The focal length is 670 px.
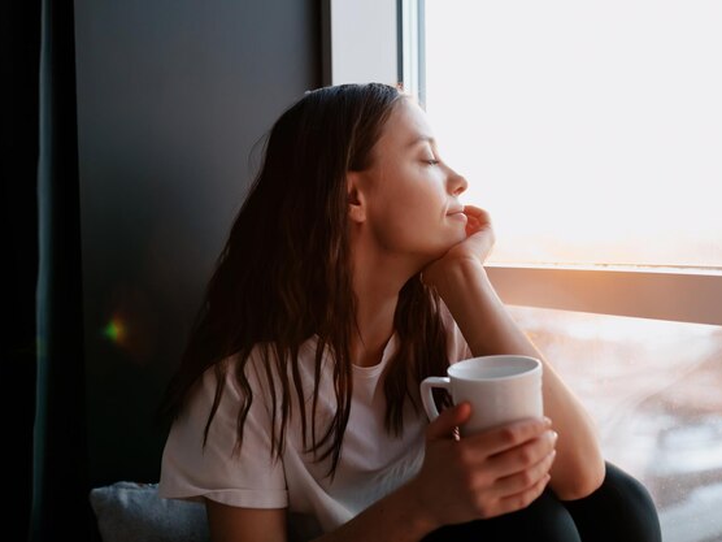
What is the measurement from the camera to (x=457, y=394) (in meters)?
0.67

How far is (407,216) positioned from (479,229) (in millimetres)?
191

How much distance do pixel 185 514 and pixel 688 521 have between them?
0.85 meters

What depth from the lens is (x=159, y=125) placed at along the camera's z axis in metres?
1.28

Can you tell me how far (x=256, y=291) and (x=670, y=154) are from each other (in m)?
0.73

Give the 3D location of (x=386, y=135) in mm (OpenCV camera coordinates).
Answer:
(38, -205, 1022)

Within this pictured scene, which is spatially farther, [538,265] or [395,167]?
[538,265]

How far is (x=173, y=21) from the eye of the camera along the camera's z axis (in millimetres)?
1300

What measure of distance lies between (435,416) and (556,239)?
71 cm

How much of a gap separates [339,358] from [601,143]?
0.64 meters

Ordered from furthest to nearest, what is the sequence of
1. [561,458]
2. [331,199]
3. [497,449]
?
[331,199] > [561,458] > [497,449]

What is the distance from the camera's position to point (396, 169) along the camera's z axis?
1.01 meters

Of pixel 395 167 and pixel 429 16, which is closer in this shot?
pixel 395 167

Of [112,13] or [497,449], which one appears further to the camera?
[112,13]

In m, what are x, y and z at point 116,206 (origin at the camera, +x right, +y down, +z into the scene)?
(-0.44, -0.12, 1.22)

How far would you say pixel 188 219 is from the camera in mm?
1321

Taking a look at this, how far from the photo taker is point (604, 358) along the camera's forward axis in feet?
4.13

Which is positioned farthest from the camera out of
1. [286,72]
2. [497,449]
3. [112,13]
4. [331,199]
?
[286,72]

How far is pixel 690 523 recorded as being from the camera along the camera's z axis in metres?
1.16

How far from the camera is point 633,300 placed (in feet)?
3.66

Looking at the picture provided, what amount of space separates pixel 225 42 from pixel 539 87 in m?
0.64

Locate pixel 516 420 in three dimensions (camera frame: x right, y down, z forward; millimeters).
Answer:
(149, 144, 649)

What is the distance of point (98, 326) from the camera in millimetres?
1203
